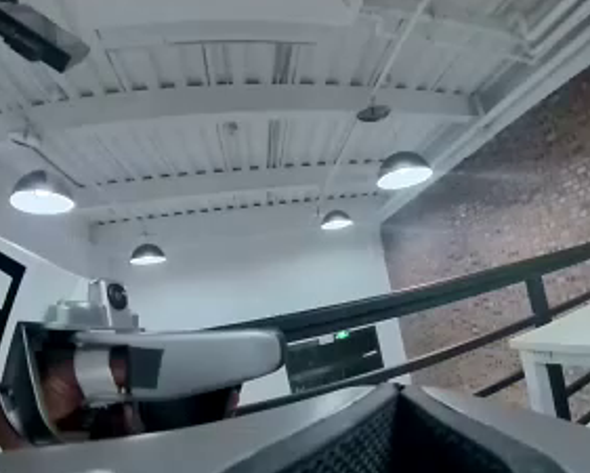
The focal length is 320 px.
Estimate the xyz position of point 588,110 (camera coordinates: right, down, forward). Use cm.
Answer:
(218.8, -102.9, 165.6)

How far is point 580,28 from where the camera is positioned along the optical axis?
1446 mm

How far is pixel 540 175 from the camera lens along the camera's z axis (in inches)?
89.14

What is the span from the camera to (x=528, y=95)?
218.6 cm

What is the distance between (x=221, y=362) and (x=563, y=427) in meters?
0.128

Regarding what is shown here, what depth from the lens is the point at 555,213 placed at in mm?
2159

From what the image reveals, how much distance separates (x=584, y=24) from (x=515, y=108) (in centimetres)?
105.0

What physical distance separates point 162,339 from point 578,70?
2.985m

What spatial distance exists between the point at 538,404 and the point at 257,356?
3.131 feet

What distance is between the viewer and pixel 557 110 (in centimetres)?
196.4

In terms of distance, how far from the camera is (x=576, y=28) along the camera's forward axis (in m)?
1.477

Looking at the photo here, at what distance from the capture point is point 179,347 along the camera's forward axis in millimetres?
132

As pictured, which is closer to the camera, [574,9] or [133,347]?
[133,347]

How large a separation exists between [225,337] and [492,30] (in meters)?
2.748

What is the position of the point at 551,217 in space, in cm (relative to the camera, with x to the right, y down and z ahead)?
(224.3, -17.7, 220.5)

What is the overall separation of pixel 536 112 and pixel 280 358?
3.197m

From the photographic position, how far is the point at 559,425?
0.054 m

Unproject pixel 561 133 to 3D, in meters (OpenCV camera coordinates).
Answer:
(2.171, -0.909, 1.963)

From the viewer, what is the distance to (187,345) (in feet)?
0.437
